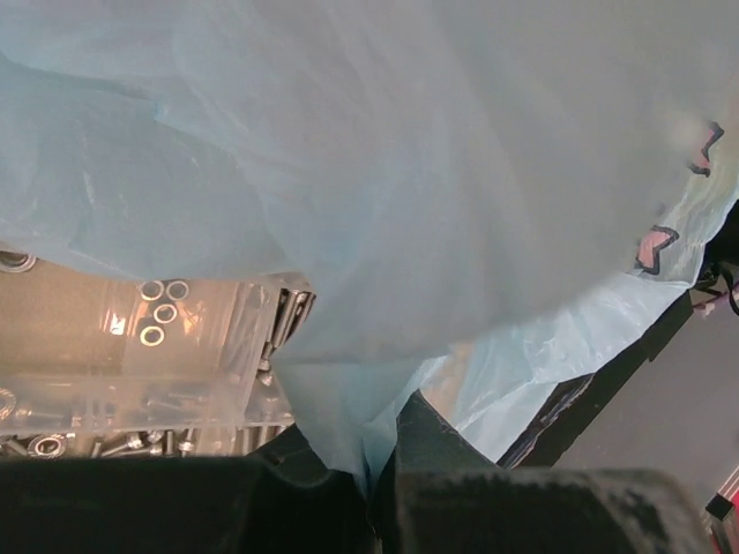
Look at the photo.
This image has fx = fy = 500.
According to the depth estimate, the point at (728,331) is 48.9 centimeters from the camera.
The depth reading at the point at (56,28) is 16.9 centimeters.
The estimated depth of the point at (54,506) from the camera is 3.2 centimeters.
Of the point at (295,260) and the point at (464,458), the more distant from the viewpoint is the point at (295,260).
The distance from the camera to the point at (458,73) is 21.3 centimeters.
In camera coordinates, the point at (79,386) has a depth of 21.5 centimeters.
